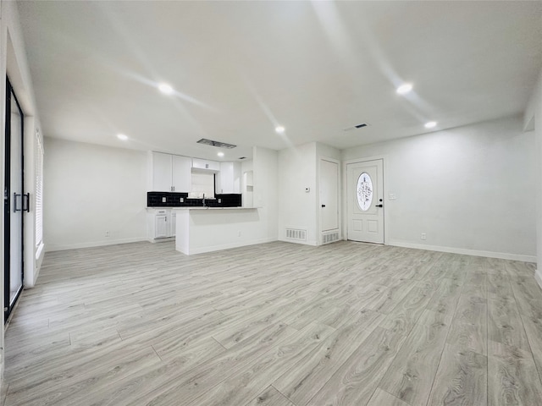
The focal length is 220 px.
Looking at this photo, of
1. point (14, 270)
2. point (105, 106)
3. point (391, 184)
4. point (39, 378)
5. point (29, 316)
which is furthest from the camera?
point (391, 184)

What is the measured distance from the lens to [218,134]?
502 centimetres

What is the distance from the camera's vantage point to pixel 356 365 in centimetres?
143

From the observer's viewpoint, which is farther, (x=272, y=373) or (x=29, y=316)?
(x=29, y=316)

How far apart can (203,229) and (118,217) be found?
9.57 ft

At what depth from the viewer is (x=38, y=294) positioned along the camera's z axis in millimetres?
2605

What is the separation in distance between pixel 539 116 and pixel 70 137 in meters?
8.25

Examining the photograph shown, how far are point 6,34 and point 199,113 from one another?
249 cm

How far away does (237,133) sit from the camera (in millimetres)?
4898

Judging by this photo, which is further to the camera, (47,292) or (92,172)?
(92,172)

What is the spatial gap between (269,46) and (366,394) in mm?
2809

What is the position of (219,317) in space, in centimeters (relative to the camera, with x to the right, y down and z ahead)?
(-47, 105, 205)

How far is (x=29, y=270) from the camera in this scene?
2.82 meters

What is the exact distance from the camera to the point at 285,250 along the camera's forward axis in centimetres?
496

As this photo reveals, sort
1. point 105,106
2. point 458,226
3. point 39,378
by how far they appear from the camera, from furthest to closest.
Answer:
point 458,226
point 105,106
point 39,378

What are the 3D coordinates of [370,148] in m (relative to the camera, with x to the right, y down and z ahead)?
(2.55, -1.40, 5.76)

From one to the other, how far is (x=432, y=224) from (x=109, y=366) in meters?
5.64

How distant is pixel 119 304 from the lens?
7.72 ft

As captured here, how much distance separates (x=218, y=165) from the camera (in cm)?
805

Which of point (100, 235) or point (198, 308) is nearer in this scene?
point (198, 308)

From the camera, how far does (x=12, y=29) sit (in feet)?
5.32

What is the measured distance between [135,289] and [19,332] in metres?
1.00

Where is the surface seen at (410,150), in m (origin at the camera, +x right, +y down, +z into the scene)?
(3.18, -1.19, 5.12)
